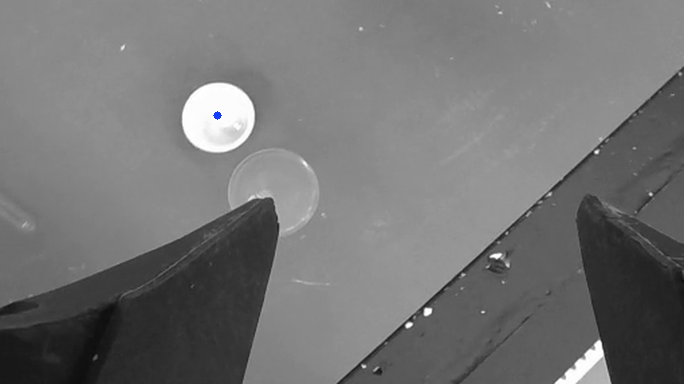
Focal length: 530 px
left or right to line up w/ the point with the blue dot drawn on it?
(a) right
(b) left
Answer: b
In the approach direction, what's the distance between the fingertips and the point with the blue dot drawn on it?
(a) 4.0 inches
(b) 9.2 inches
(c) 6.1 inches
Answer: c
